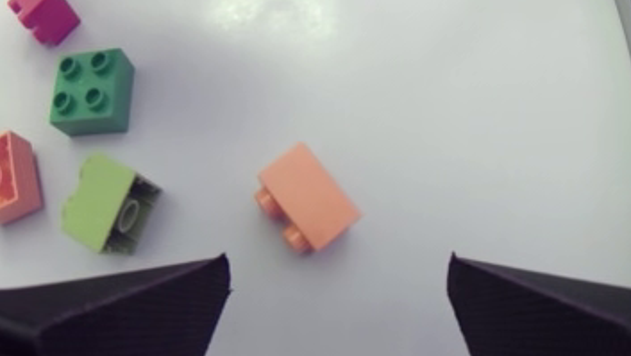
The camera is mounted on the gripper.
The z-distance from the camera to the point at (387, 176) is 16.5 cm.
Relative to the camera, the point at (113, 240) sits at a depth of 13.4 cm.
Along the camera's viewing axis, the point at (365, 172) is 16.5 cm out.
The point at (395, 217) has a depth from the camera of 16.2 cm.
The point at (388, 213) lies at roughly 16.2 cm from the camera.
As the crow flies, the point at (388, 213) to the point at (16, 129) is 18.1 cm.
